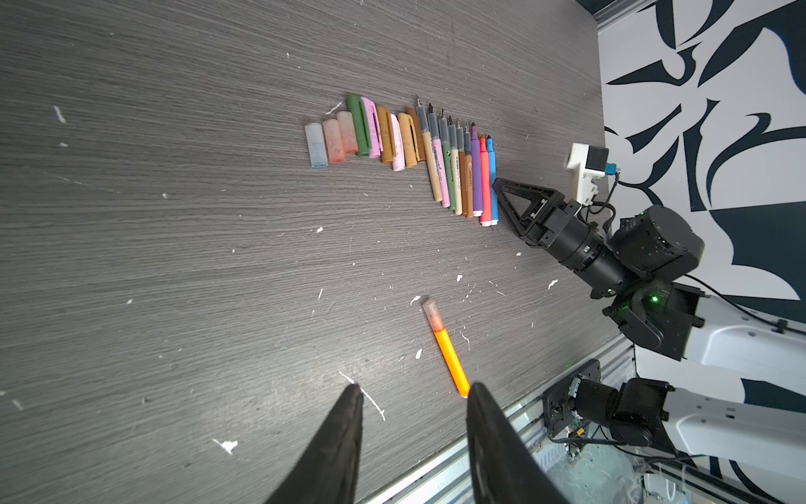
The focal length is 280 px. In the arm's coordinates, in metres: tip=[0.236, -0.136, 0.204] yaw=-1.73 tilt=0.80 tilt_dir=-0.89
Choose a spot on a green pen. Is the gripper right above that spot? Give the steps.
Green pen: pixel (443, 121)
Spot straight below the gripper: (287, 321)
Gap right in the picture ≈ 0.174 m
Gap up in the picture ≈ 0.220 m
Picture right, in the arm's axes = (cos(yaw), sin(yaw)) = (cos(-1.73), sin(-1.73)) = (-0.159, -0.987)
Picture up, in the arm's axes = (-sin(yaw), cos(yaw)) = (0.987, -0.159)
Move = gap right × picture right + gap up × picture up = 0.174 × (-0.159, -0.987) + 0.220 × (0.987, -0.159) = (0.189, -0.207) m
Target = tip + move = (0.236, -0.136) + (0.189, -0.207) = (0.425, -0.343) m
Distance to move = √(0.189² + (-0.207)²) = 0.280 m
Lined up (within 0.02 m)? 0.280 ≥ 0.02, so no
